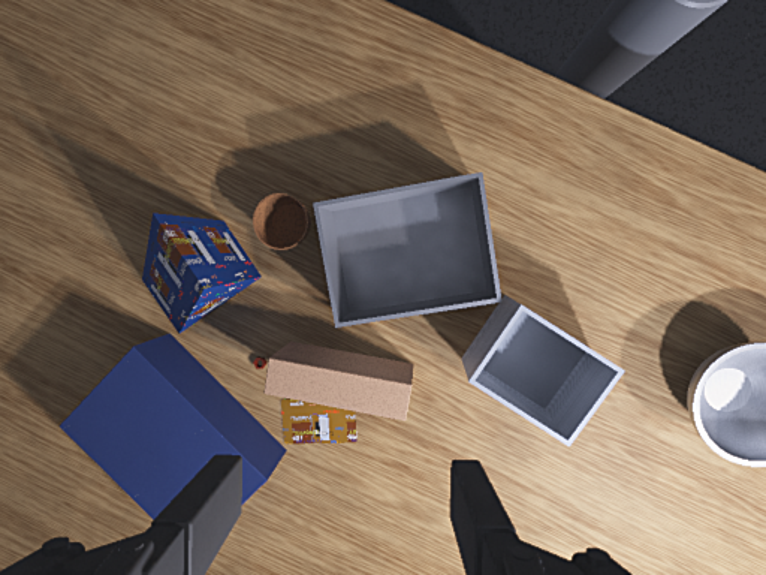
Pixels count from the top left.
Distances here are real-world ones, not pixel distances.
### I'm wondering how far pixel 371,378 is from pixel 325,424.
5.1 inches

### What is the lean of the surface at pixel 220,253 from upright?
0 degrees

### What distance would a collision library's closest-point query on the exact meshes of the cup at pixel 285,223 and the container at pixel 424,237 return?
0.6 inches

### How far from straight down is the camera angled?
7 degrees

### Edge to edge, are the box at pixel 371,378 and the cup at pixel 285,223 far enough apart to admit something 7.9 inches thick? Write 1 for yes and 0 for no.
0

